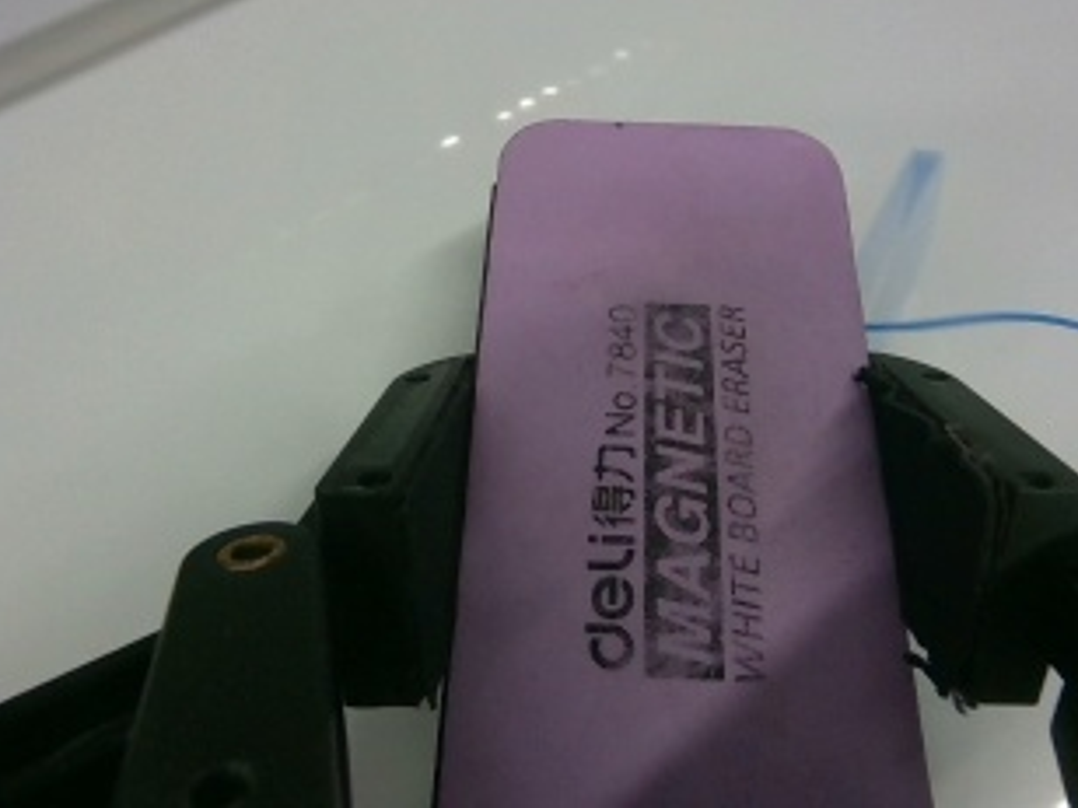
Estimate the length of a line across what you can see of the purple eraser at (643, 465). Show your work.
Actual size ≈ 4.5 cm
Opposite edges: (470, 465), (876, 465)
Size in pixels = 876 - 470 = 406 px
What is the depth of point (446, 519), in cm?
7.7
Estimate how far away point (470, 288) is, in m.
0.14
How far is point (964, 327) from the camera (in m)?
0.13
